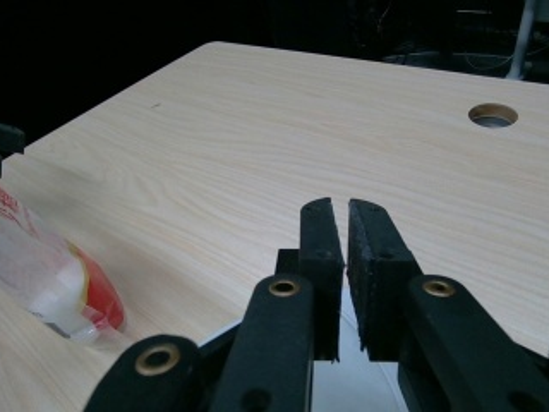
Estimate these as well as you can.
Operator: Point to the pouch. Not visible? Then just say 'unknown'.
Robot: (30, 265)
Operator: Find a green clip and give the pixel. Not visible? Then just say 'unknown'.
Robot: unknown
